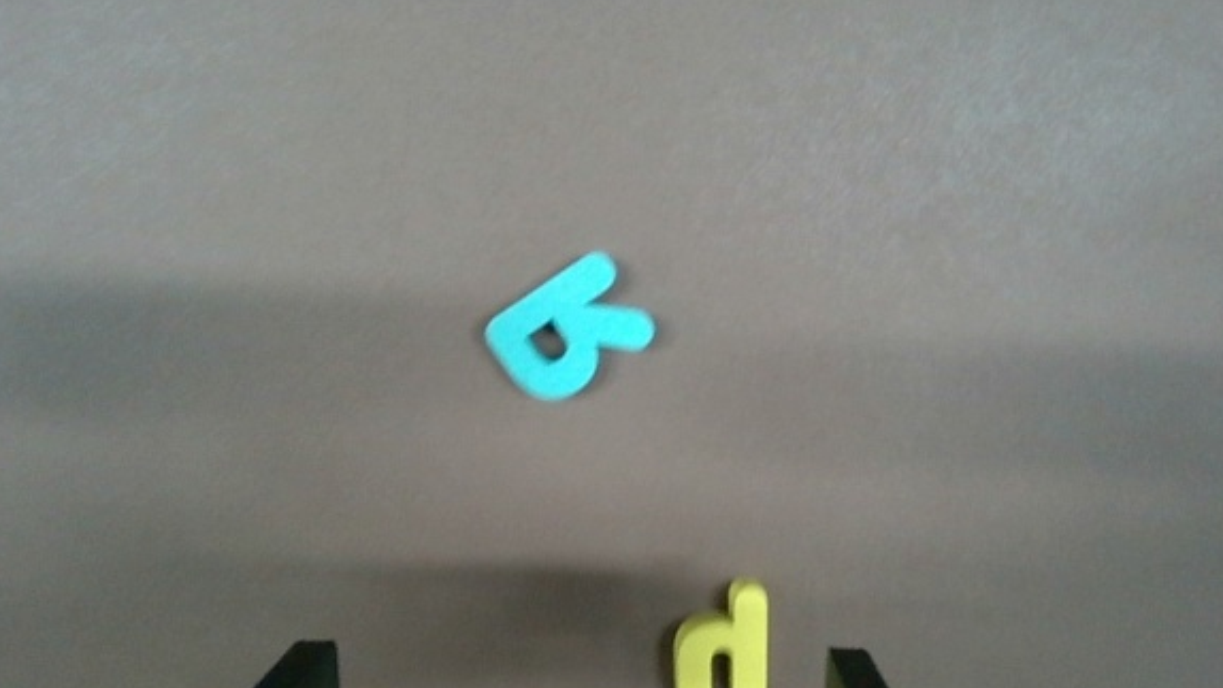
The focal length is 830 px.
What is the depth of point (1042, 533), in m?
0.220
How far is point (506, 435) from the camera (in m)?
0.207
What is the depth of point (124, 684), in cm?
21.1
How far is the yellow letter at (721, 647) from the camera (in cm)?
21.9
